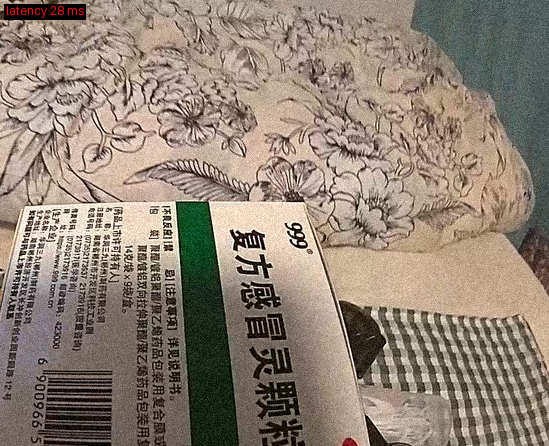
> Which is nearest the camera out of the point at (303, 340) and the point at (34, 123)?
the point at (303, 340)
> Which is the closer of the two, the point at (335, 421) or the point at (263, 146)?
the point at (335, 421)
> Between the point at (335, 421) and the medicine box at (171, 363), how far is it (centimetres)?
3.4 cm
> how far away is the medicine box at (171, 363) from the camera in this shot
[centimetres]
7.1 cm
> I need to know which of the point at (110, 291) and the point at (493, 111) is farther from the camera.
the point at (493, 111)
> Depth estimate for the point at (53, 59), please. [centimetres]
40.9 cm
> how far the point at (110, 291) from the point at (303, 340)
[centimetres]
4.2 cm
